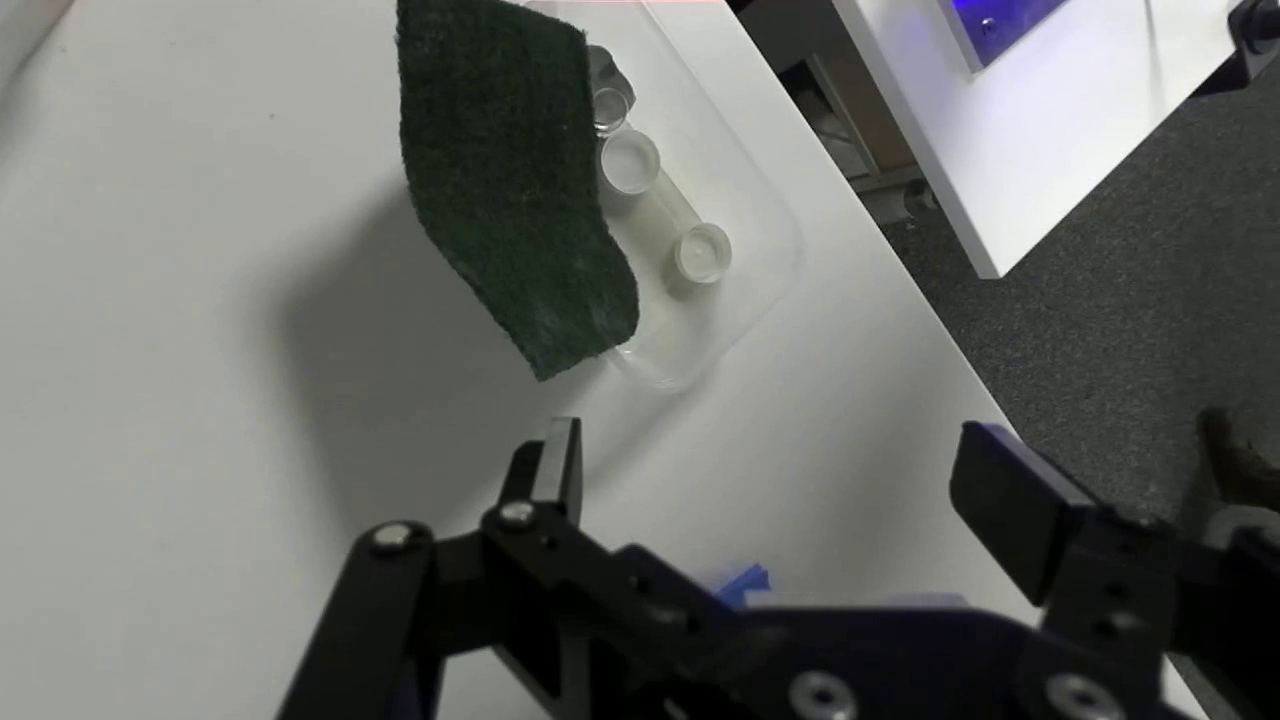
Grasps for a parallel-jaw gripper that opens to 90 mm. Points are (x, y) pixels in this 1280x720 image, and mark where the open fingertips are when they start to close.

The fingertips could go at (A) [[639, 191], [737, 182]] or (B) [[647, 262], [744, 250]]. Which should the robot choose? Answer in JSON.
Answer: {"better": "B", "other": "misses"}

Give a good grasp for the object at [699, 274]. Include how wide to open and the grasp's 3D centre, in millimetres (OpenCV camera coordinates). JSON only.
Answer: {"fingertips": [[691, 204], [702, 302]], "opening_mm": 50, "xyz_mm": [28, -56, 378]}

